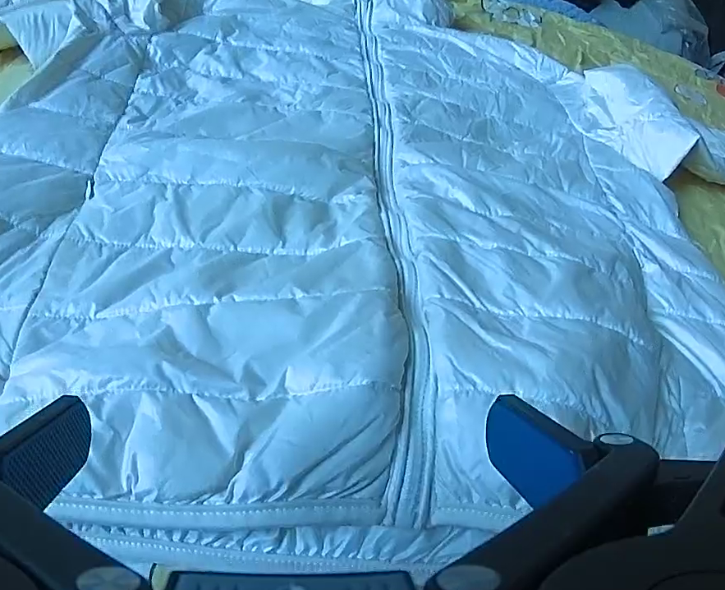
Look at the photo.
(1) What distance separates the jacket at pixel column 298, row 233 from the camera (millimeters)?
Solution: about 304 mm
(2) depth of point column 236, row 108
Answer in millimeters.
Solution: about 394 mm
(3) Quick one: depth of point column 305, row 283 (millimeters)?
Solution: about 279 mm
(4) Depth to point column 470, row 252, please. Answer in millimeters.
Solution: about 313 mm
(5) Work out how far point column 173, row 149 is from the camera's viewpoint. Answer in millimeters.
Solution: about 344 mm
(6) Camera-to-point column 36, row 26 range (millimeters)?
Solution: about 410 mm
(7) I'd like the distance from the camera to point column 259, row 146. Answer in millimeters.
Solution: about 356 mm
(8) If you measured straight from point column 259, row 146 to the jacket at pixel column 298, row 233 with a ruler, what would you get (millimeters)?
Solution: about 83 mm
